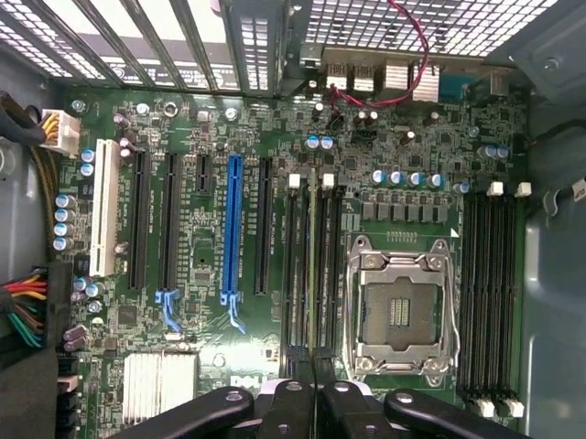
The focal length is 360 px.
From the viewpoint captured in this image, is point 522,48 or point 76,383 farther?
point 76,383

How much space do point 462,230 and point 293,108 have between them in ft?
0.485

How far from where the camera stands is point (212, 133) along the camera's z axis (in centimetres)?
24.5

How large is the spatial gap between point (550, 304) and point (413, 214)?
108 mm

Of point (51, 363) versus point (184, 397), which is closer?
point (51, 363)

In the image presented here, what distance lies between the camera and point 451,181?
0.839ft

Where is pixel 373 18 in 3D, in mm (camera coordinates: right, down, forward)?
(42, -106, 185)

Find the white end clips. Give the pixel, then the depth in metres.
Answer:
(293, 180), 0.230 metres

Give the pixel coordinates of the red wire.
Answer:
(425, 51)

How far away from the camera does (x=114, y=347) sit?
237 mm

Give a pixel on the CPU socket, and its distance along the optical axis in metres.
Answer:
[403, 312], 0.249 metres

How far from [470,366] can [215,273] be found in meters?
0.190

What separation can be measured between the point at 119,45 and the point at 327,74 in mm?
122

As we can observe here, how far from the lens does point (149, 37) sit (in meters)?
0.174

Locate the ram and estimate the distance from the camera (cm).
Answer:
(313, 270), 24.3 cm

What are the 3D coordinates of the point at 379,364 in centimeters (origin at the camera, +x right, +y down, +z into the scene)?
(6.0, 9.7, 24.7)

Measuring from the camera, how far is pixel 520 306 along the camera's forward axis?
0.842 feet

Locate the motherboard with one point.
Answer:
[413, 138]

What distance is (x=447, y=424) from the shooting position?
82 millimetres

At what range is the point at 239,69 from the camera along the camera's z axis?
20.6cm

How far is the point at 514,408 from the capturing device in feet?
0.781
